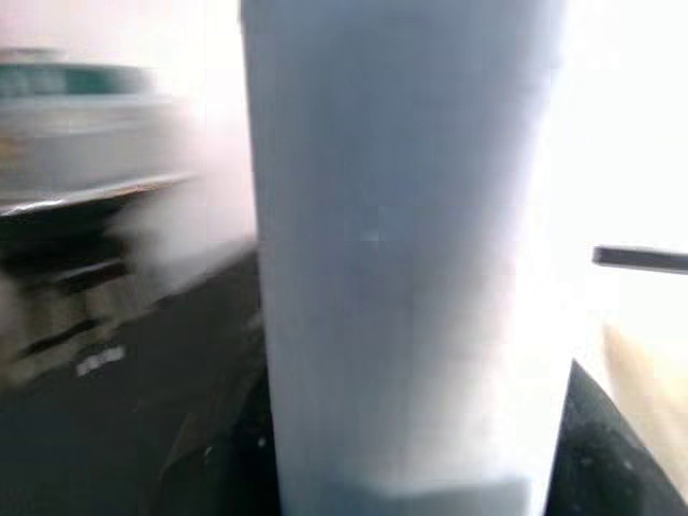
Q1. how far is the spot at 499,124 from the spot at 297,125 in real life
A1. Close to 2.5 cm.

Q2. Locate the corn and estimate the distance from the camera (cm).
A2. I don't see the corn anywhere in the frame.

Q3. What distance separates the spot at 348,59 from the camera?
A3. Its depth is about 5.1 cm.

